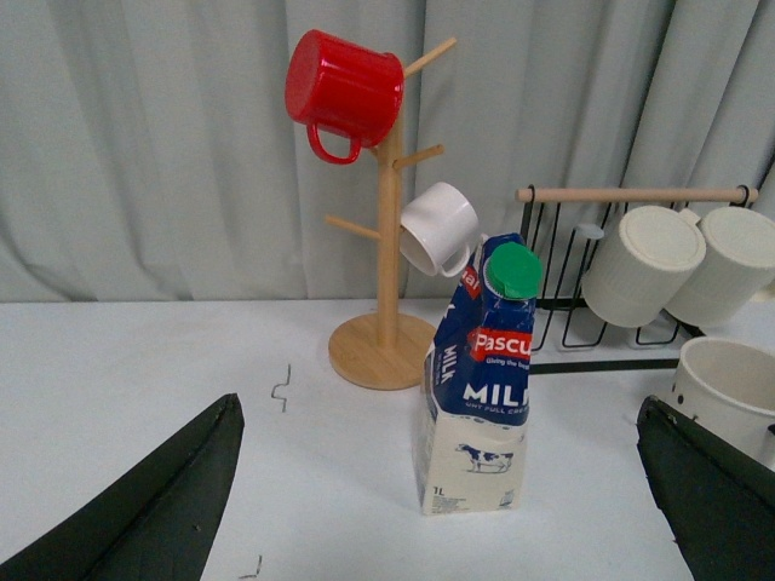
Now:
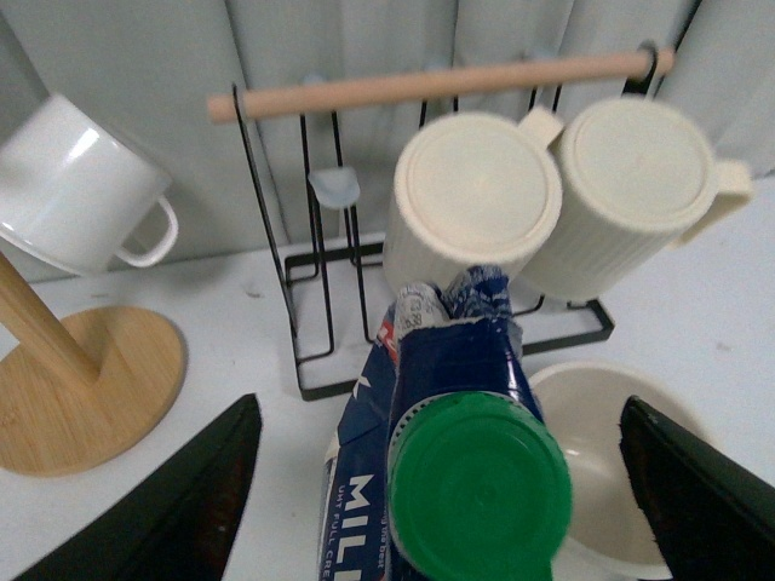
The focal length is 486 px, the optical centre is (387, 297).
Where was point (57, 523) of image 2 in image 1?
[392, 411]
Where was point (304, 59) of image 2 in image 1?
[543, 181]
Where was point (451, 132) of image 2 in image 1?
[646, 212]
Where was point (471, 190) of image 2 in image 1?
[659, 238]
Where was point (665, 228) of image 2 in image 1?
[763, 266]
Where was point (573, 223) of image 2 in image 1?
[710, 263]
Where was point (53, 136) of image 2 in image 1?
[444, 199]
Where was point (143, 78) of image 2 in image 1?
[466, 181]
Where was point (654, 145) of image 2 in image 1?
[753, 229]
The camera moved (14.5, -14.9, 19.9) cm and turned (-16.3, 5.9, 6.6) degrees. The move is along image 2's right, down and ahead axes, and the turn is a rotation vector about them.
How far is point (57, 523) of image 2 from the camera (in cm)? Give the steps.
Match in image 1: (392, 411)
Lens distortion: small
Without the rotation = (392, 411) rotated by (16.3, -5.9, -6.6) degrees = (347, 273)
Parallax in x = 347 - 57 = 290 px
Pixels from centre = 347 - 387 = -40 px
Depth = (focal length · move right - pixels from centre · move ahead) / parallax = (486 · 14.5 - (-40) · 19.9) / 290 = (7047 - (-796)) / 290 = 7843 / 290 = 27.0 cm
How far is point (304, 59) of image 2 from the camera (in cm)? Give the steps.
Match in image 1: (543, 181)
Lens distortion: small
Without the rotation = (543, 181) rotated by (16.3, -5.9, -6.6) degrees = (481, 9)
Parallax in x = 481 - 304 = 177 px
Pixels from centre = 481 - 387 = 94 px
Depth = (focal length · move right - pixels from centre · move ahead) / parallax = (486 · 14.5 - 94 · 19.9) / 177 = (7047 - 1870.6) / 177 = 5176.4 / 177 = 29.2 cm
